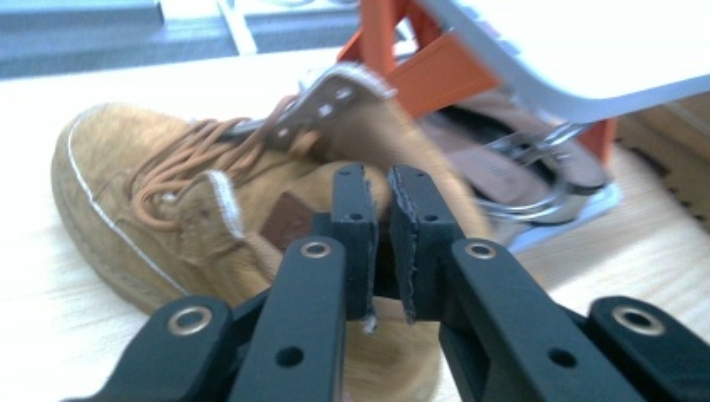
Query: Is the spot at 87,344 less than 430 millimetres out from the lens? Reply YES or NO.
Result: YES
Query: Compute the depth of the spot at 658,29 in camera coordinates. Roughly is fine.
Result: That's 169 millimetres.
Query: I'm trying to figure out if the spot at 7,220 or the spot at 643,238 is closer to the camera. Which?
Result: That would be the spot at 7,220.
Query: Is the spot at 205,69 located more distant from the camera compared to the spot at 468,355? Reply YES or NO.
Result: YES
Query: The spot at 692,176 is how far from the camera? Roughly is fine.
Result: Roughly 352 millimetres.
